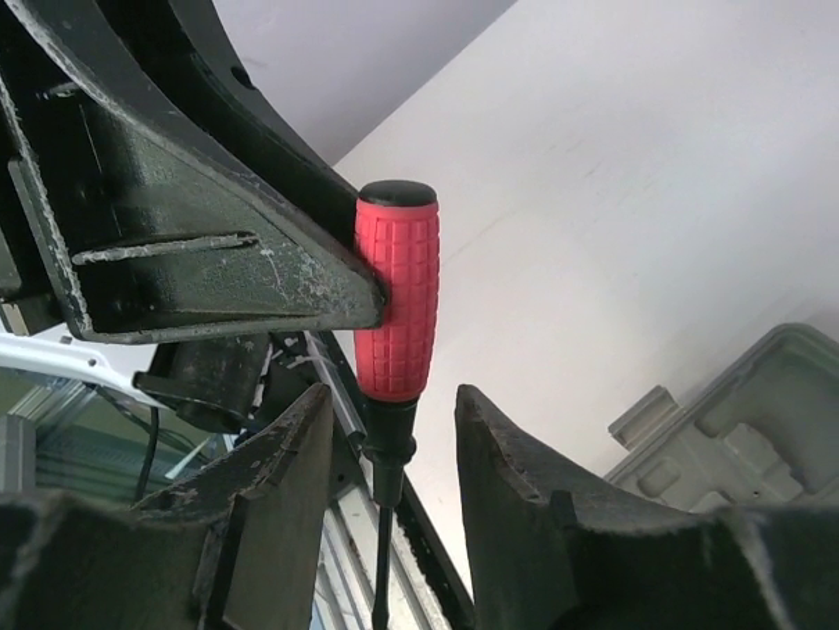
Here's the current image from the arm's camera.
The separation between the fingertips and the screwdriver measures 52mm.
